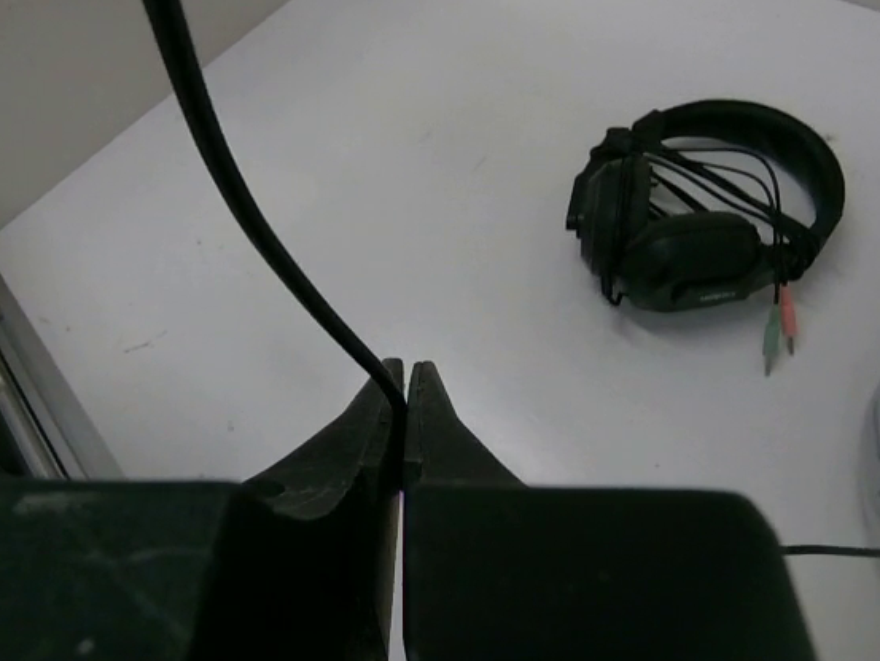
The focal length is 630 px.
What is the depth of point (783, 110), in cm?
49.2
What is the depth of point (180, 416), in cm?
48.4
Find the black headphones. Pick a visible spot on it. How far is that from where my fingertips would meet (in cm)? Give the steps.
Where the fingertips would meet: pixel (407, 375), depth ≈ 14.9 cm
Black headphones: pixel (702, 258), depth ≈ 37.7 cm
Forward = object depth − fingertip depth = 37.7 − 14.9 = 22.8 cm
Right of the fingertips ≈ 16.9 cm
Down from the fingertips ≈ -4.1 cm
Total distance = √(forward² + right² + down²) = √(22.8² + 16.9² + (-4.1)²) = 28.7 cm
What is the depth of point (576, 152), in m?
0.521
